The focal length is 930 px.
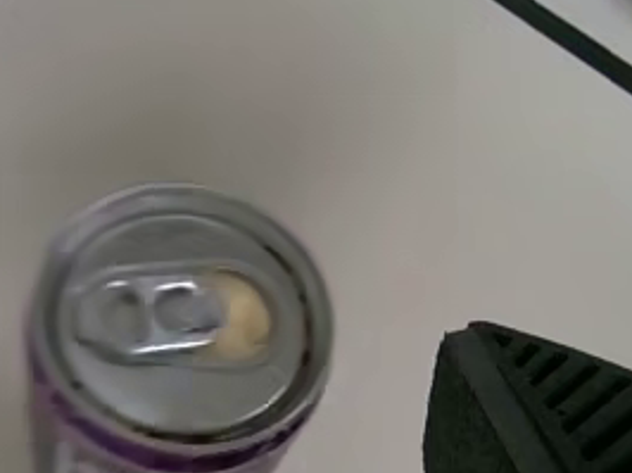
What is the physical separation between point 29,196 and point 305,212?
0.105 metres

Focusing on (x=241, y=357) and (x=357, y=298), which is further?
(x=357, y=298)

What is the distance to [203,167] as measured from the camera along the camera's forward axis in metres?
0.360

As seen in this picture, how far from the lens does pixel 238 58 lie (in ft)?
1.297

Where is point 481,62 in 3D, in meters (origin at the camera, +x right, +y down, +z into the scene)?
(0.071, -0.076, 0.430)

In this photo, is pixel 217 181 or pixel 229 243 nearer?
pixel 229 243

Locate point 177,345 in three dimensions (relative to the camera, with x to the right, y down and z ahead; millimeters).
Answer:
(-24, 19, 159)

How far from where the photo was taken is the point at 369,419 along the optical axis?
1.055 ft

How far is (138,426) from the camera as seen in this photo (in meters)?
0.152

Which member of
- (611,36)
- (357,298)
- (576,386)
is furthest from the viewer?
(611,36)

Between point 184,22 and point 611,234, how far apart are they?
0.196 meters

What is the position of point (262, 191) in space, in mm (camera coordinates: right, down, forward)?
(-22, -17, 361)

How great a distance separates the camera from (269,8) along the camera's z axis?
0.416 metres

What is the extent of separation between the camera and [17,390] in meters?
0.292

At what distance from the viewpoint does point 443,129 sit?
403mm

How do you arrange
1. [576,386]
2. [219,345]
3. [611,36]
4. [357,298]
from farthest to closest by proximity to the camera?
1. [611,36]
2. [357,298]
3. [219,345]
4. [576,386]

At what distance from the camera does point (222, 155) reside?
365 millimetres

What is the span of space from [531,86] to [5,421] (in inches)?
10.63

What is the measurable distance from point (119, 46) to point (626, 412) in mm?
319

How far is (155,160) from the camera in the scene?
35.5 cm

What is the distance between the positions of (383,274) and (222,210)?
185mm

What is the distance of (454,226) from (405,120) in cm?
5.3

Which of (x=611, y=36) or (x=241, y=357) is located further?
(x=611, y=36)
